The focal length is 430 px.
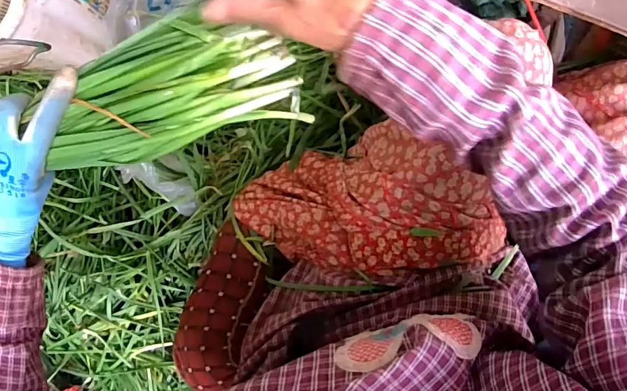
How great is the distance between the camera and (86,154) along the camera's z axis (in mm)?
285

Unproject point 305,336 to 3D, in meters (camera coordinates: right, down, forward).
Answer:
(-0.004, 0.140, 0.410)

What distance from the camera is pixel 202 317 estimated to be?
18.87 inches

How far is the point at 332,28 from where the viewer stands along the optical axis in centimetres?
22.2

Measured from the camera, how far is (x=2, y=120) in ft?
0.807

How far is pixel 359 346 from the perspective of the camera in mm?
304

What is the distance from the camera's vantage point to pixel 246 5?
0.790 feet

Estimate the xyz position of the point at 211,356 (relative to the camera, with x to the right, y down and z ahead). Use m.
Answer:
(-0.107, 0.184, 0.450)

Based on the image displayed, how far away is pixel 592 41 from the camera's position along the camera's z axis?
697mm

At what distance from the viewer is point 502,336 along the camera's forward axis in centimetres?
31.9

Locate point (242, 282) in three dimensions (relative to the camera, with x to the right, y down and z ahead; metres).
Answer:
(-0.083, 0.107, 0.513)

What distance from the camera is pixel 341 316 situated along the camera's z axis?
408mm
